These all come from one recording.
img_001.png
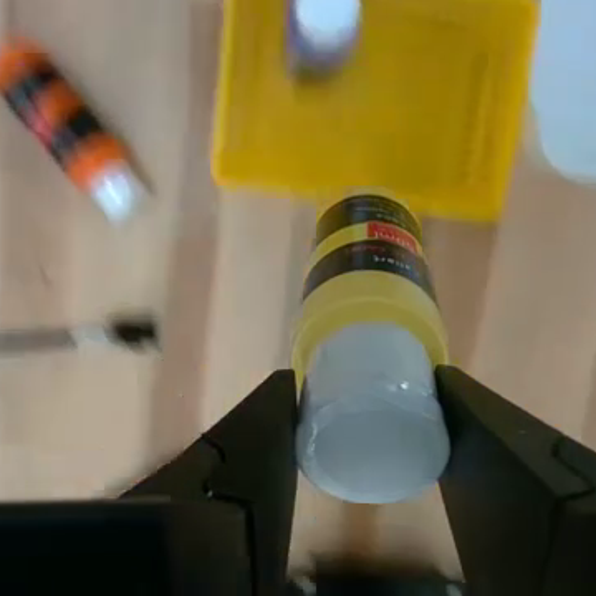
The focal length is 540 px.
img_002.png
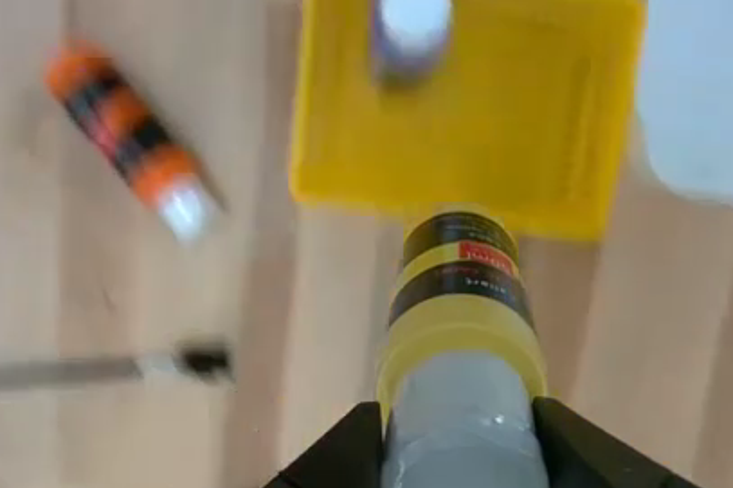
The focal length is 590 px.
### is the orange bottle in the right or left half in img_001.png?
left

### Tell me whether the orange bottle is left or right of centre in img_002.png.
left

